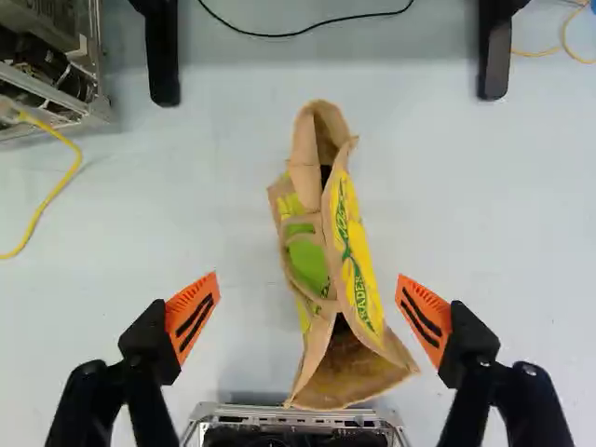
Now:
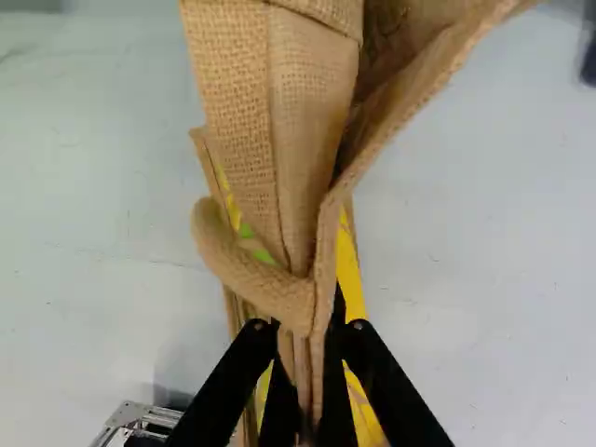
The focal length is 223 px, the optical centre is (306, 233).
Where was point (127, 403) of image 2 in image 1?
[200, 403]
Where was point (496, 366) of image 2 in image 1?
[487, 321]
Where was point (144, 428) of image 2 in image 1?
[217, 420]
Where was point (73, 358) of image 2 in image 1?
hidden
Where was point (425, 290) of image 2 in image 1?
[410, 269]
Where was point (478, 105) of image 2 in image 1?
[409, 135]
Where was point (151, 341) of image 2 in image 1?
[212, 351]
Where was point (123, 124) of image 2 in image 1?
[179, 195]
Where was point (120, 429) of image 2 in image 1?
[199, 424]
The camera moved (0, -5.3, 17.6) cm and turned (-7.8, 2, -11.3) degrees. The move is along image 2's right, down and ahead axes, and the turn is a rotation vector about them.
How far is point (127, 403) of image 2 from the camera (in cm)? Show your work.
Match in image 1: (200, 403)
Lens distortion: too large to triangulate
Depth ≈ 46.9 cm
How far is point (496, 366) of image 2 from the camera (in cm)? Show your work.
Match in image 1: (487, 321)
Lens distortion: small
Corrected for the turn = (487, 321) rotated by (7.8, -2, 11.3) degrees = (450, 316)
Parallax in y = 316 - 366 = -50 px
Pixels from centre = 316 - 233 = 83 px
Depth = (focal length * move down - pixels from centre * move ahead) / parallax = (223 * (-5.3) - 83 * 17.6) / (-50) = (-1181.9 - 1460.8) / (-50) = -2642.7 / (-50) = 52.9 cm
